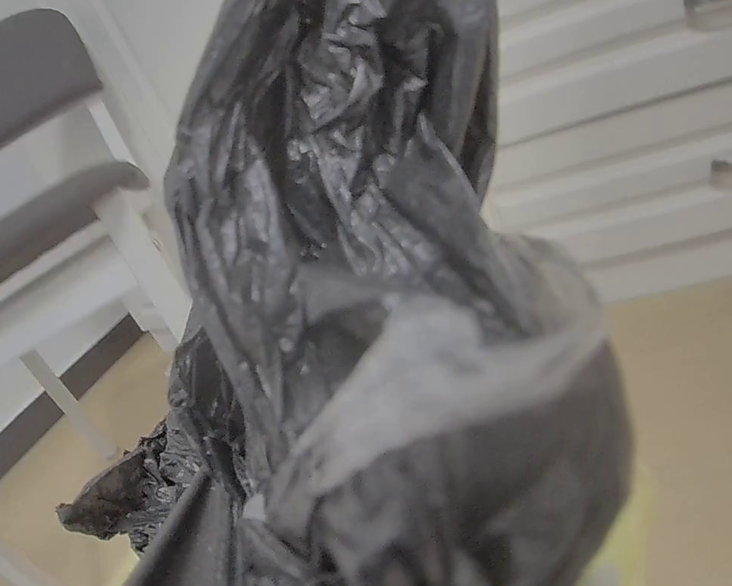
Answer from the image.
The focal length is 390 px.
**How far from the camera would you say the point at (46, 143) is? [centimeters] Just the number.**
60.9

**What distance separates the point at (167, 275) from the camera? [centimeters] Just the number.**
26.4

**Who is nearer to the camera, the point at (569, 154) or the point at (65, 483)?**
point at (569, 154)

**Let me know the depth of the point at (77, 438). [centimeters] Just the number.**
71.8

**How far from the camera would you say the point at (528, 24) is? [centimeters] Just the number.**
36.7

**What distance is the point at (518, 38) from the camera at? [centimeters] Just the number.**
37.8

